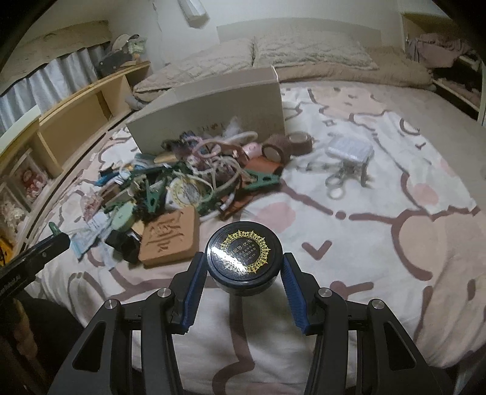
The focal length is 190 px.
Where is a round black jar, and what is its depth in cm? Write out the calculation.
Pixel: (241, 258)
Opposite edges: (218, 283), (271, 230)
Size in the image = √((271 − 218)² + (283 − 230)²) = 75 px
Actual size ≈ 4.6 cm
Distance from the camera = focal length × actual size ÷ size in the image = 190 × 4.6 ÷ 75 = 11.7 cm
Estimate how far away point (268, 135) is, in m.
0.305
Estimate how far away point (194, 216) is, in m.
0.203
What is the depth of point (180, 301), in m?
0.071
